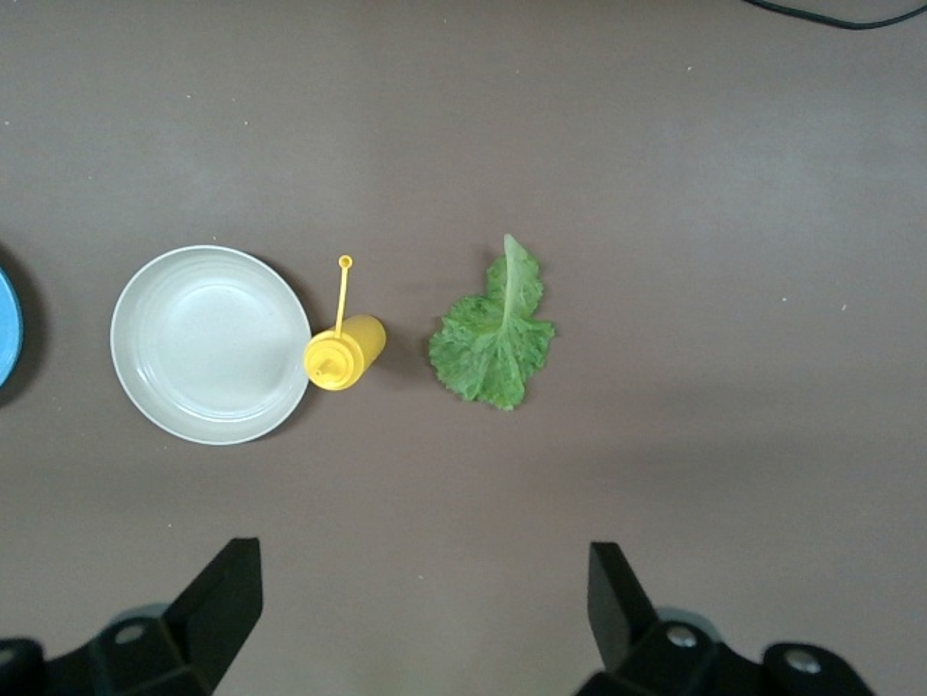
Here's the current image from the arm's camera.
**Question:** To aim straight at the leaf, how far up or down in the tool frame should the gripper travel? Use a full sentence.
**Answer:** The up/down offset of the leaf from the tool axis, in the tool frame, is 0.8 inches up.

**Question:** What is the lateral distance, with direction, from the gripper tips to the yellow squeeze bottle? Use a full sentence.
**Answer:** The left-right offset of the yellow squeeze bottle with respect to the end effector is 3.2 inches left.

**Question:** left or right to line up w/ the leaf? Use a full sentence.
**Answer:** To grasp the leaf, the jaws have to slide right.

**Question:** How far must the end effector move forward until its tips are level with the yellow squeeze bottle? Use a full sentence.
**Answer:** The approach depth from the fingertips to the yellow squeeze bottle is about 10.3 inches.

